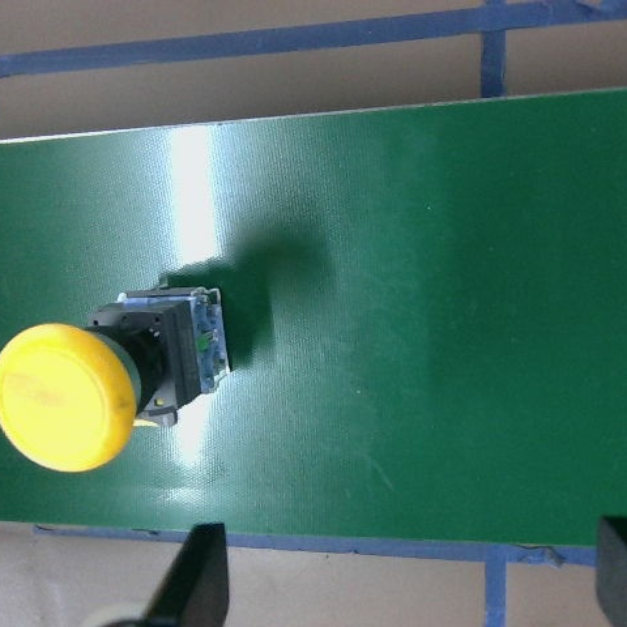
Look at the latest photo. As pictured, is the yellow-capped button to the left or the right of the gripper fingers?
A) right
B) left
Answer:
B) left
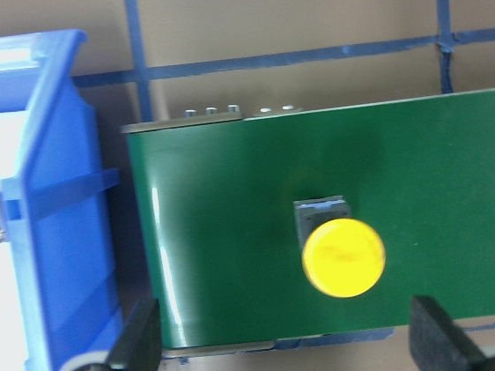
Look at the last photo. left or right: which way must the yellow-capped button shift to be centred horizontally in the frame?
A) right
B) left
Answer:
B) left
